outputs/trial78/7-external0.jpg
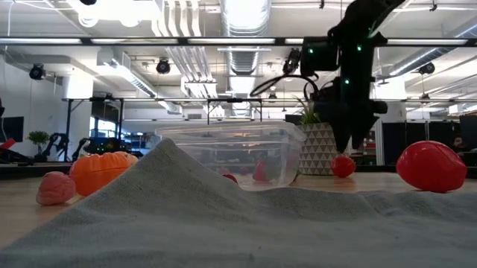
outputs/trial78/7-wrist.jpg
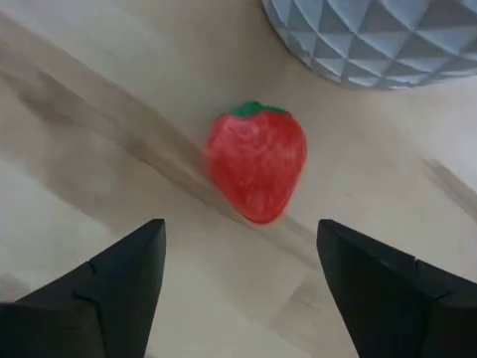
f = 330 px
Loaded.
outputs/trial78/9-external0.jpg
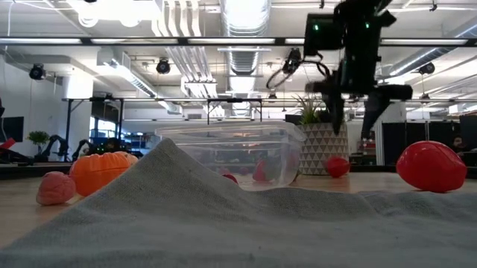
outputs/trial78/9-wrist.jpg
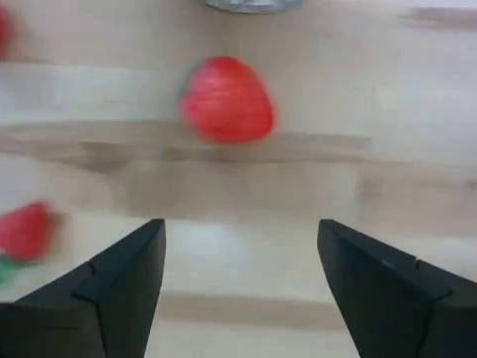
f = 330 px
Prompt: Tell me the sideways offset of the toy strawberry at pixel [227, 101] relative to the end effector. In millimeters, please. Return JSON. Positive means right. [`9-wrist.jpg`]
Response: {"right_mm": -7}

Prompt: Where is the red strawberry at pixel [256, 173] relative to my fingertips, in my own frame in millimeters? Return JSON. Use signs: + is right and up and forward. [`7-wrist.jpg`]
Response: {"right_mm": 4, "up_mm": 12, "forward_mm": 27}

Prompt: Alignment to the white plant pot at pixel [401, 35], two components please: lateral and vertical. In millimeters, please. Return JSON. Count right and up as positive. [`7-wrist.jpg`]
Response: {"right_mm": 45, "up_mm": 62}

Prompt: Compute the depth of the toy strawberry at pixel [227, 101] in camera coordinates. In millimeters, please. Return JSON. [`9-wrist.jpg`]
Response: {"value_mm": 151}

